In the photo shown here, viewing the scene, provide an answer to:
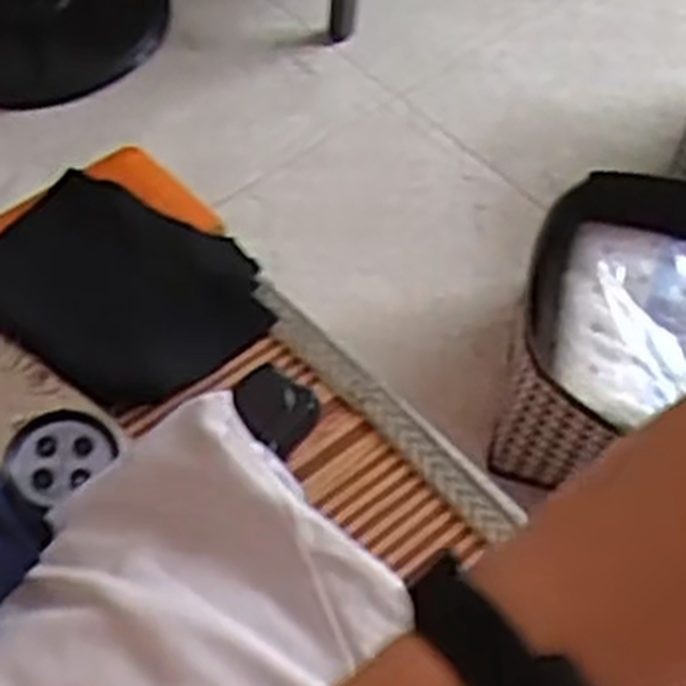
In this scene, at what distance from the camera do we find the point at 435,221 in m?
1.51

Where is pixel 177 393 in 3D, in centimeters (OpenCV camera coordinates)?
(-10.1, 3.1, 73.2)

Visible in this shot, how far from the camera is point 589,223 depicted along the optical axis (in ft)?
4.28

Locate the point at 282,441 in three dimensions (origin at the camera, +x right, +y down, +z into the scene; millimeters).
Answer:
(-36, 58, 717)

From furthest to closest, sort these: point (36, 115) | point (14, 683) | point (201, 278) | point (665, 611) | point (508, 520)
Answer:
point (36, 115), point (201, 278), point (508, 520), point (14, 683), point (665, 611)

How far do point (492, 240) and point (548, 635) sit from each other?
1185 millimetres

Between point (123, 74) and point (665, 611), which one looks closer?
point (665, 611)

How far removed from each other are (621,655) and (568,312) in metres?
0.93

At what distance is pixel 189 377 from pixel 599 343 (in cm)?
59.9

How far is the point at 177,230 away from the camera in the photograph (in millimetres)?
817

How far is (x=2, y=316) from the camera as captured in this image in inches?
29.70

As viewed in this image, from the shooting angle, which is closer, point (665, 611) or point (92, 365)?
point (665, 611)

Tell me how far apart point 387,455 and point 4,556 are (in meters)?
0.29

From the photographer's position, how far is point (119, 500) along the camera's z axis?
1.739 feet

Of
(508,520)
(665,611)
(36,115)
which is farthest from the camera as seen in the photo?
(36,115)

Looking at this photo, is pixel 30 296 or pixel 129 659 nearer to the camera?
pixel 129 659

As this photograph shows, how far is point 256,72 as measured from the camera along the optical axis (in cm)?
171.6

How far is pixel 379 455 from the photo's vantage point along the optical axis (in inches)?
28.36

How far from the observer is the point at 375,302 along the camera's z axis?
4.755ft

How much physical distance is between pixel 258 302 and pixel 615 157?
0.96 metres

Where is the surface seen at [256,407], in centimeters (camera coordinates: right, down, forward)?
(-5.2, 3.8, 71.7)

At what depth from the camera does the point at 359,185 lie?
1545 millimetres

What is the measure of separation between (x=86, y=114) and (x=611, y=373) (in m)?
0.83
